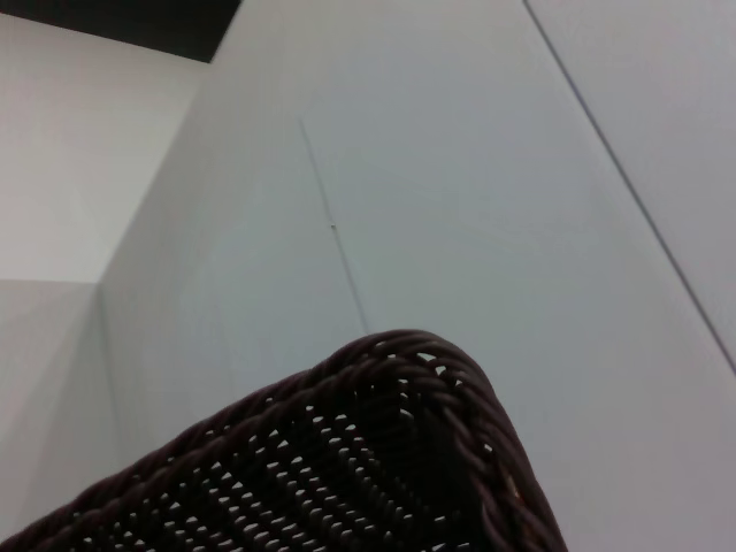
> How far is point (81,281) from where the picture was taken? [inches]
57.6 in
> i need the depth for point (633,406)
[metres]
0.496 m
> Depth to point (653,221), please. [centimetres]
50.8 cm
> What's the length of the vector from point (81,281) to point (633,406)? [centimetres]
125.5 cm
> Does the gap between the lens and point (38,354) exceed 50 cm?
yes
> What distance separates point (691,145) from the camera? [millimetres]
497 mm
